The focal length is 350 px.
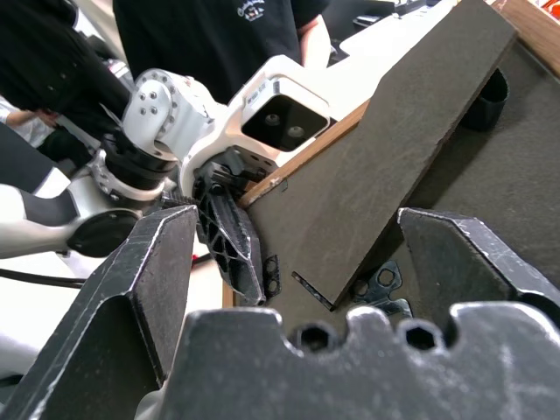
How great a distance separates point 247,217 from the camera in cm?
21.5

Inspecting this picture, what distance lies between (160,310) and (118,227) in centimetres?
28.2

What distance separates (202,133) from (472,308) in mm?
200

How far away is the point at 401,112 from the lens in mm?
129

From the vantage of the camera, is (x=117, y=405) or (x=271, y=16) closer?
(x=117, y=405)

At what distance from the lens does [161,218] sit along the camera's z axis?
3.30 inches

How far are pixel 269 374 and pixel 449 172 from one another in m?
0.107

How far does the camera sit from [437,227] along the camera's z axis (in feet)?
0.283

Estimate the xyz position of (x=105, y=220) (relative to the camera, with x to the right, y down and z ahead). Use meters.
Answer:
(-0.155, 0.009, 0.313)

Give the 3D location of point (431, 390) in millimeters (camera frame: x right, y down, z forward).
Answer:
(19, 22, 42)

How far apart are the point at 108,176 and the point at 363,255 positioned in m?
0.251

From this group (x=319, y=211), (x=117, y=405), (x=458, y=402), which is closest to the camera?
(x=458, y=402)

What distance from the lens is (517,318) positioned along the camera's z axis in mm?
52

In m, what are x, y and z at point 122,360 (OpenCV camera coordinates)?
(-0.028, 0.028, 0.063)

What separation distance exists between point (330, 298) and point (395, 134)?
0.070 meters

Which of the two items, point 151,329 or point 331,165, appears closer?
point 151,329

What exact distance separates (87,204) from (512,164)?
1.034 feet

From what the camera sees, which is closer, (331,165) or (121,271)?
(121,271)

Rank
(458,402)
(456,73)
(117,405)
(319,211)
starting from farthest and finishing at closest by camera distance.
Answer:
(319,211)
(456,73)
(117,405)
(458,402)

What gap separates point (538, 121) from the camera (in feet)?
0.348

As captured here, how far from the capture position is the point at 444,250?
8.3cm

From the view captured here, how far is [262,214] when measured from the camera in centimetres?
20.7

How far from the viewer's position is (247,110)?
0.199 m
